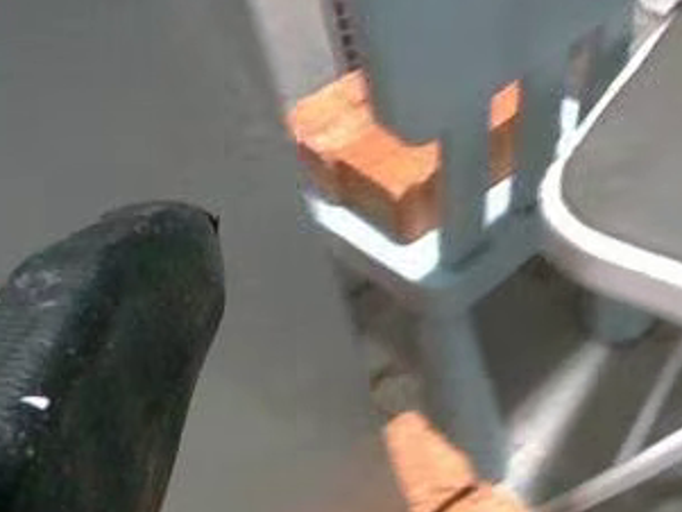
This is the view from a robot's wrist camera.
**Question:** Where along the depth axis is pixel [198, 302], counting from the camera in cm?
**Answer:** 9.8 centimeters

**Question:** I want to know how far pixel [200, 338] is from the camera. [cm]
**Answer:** 10.0 centimeters

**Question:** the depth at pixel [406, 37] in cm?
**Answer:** 54.0 centimeters

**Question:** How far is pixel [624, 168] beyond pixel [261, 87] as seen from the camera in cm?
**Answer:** 25.1 centimeters

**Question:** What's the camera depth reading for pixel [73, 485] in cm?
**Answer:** 7.1 centimeters

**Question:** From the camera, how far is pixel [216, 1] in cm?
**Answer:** 35.2 centimeters

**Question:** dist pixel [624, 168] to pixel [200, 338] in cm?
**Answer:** 58.3 centimeters

